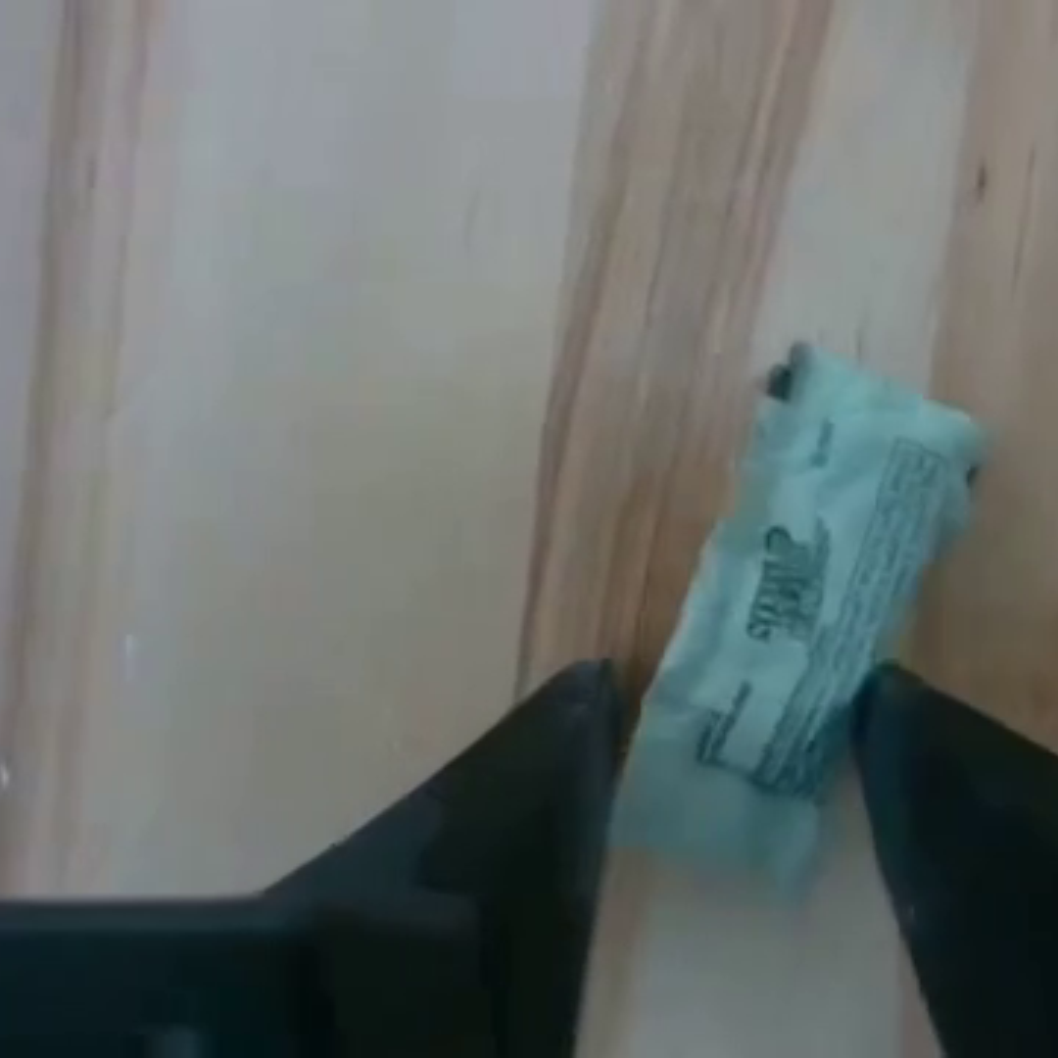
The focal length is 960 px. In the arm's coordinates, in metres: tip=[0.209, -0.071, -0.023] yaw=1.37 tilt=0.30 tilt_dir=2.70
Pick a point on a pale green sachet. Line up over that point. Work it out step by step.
Pale green sachet: pixel (859, 465)
Spot straight below the gripper: (736, 703)
Gap right in the picture ≈ 0.006 m
Gap up in the picture ≈ 0.027 m
Picture right, in the arm's axes = (cos(yaw), sin(yaw)) = (cos(1.37), sin(1.37)) = (0.199, 0.980)
Picture up, in the arm's axes = (-sin(yaw), cos(yaw)) = (-0.980, 0.199)
Move = gap right × picture right + gap up × picture up = 0.006 × (0.199, 0.980) + 0.027 × (-0.980, 0.199) = (-0.025, 0.011) m
Target = tip + move = (0.209, -0.071) + (-0.025, 0.011) = (0.184, -0.060) m
Distance to move = √((-0.025)² + 0.011²) = 0.027 m
Lined up before the move (within 0.02 m)? 0.027 ≥ 0.02, so no
